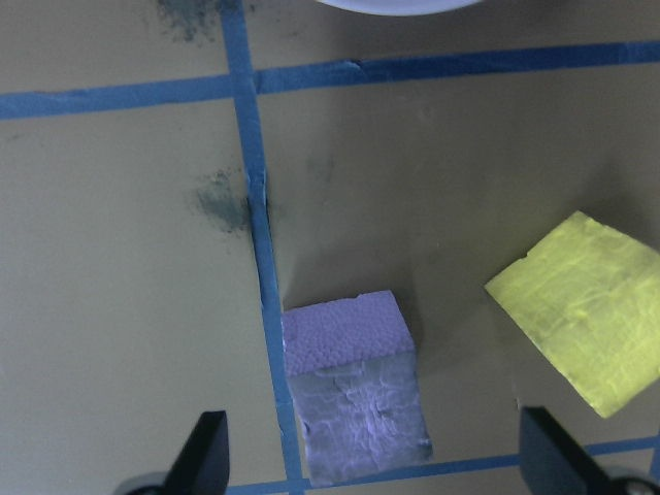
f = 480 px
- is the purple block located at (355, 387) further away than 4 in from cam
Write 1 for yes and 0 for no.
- 1
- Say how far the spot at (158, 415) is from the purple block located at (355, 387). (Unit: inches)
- 5.2 in
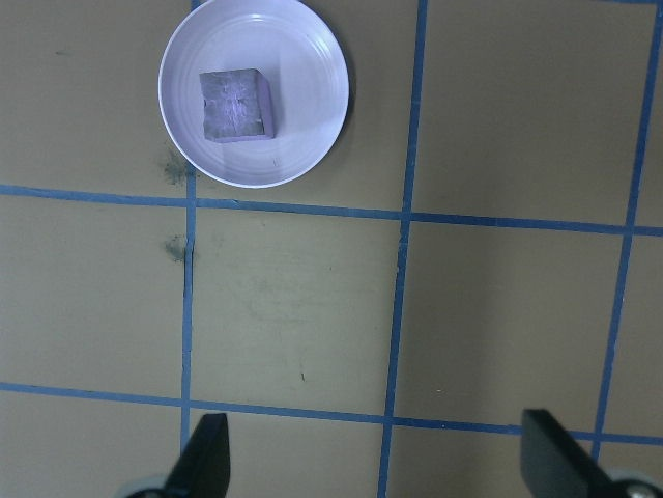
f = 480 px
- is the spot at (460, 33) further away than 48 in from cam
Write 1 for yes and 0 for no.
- 0
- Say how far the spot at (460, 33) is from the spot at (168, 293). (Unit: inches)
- 16.9 in
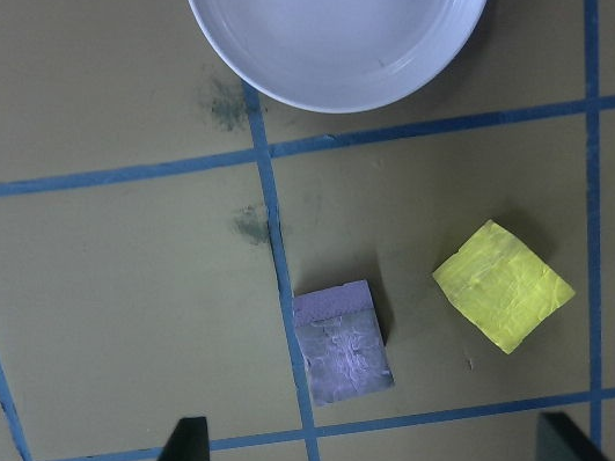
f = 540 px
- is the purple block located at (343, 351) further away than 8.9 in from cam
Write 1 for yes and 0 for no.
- 1
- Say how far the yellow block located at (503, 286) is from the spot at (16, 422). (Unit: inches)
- 16.0 in
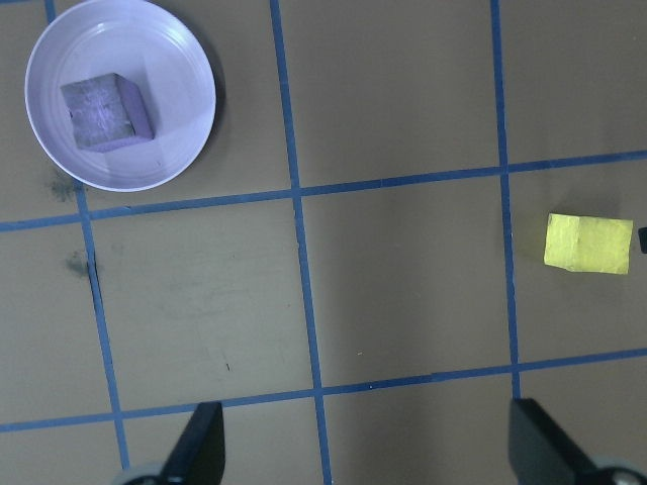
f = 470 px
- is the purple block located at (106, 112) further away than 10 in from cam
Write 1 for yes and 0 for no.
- 1
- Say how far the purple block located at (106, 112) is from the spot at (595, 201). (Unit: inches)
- 21.4 in
